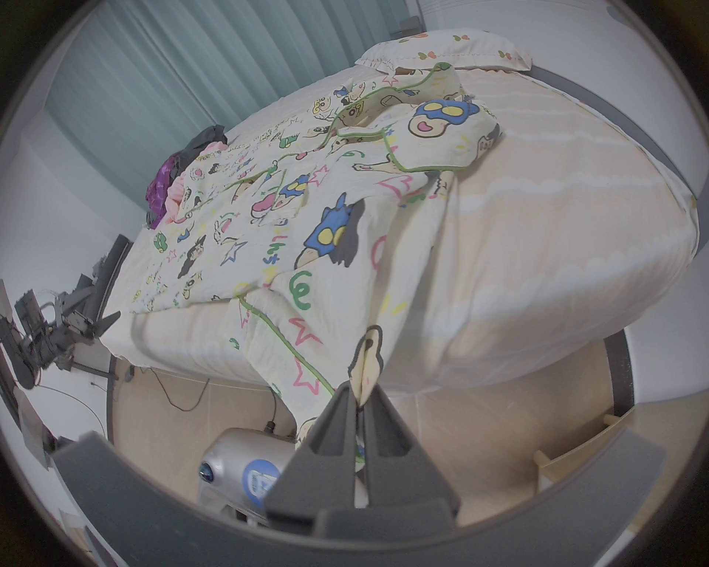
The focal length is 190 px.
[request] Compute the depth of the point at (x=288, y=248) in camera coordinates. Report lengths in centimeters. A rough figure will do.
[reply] I'd say 11 centimeters.
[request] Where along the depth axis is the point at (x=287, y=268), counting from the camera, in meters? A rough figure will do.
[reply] The depth is 0.11 meters.
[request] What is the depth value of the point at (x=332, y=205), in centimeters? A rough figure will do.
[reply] Maybe 10 centimeters.
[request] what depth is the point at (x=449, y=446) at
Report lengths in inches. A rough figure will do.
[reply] 13 inches, roughly.
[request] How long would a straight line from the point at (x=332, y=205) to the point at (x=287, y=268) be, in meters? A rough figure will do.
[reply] About 0.04 meters, straight-line.
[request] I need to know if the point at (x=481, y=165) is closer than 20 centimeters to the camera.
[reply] Yes
